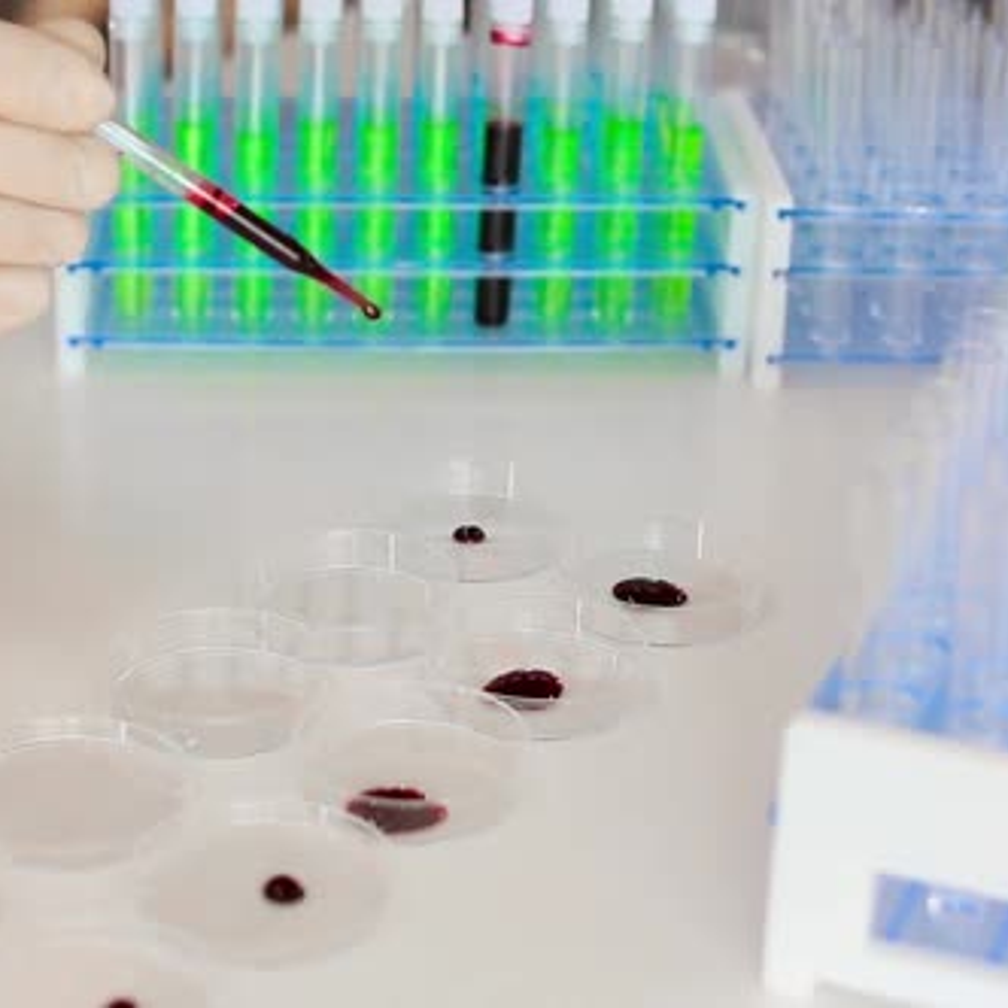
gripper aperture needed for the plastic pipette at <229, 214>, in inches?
My estimate is 0.3 inches.
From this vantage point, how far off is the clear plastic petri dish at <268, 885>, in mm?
The clear plastic petri dish at <268, 885> sits about 891 millimeters away.
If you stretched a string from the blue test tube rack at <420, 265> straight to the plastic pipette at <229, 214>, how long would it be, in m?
Just about 0.151 meters.
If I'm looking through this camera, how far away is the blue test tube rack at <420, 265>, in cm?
115.4 centimeters.
